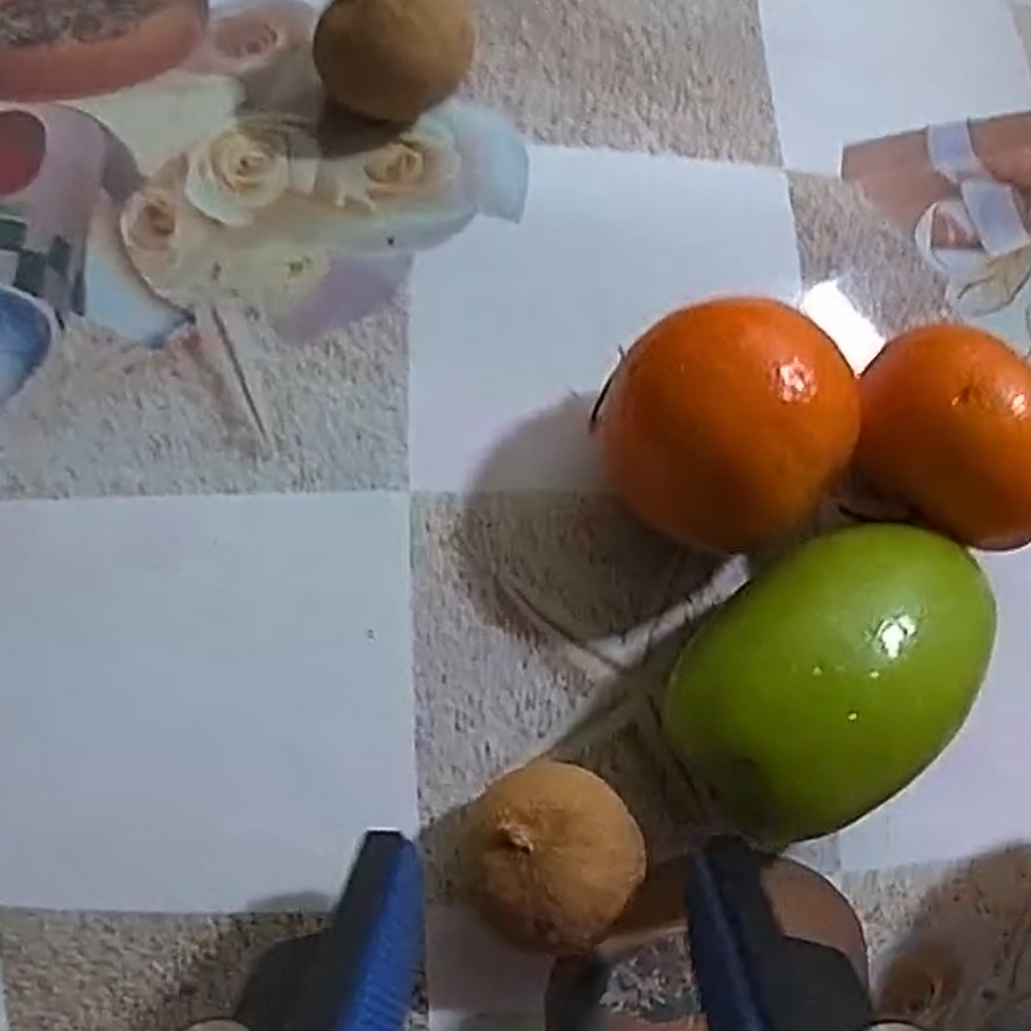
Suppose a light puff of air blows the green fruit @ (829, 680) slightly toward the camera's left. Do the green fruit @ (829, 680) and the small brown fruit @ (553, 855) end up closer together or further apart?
closer together
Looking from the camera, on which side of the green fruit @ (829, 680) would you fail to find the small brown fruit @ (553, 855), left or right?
right
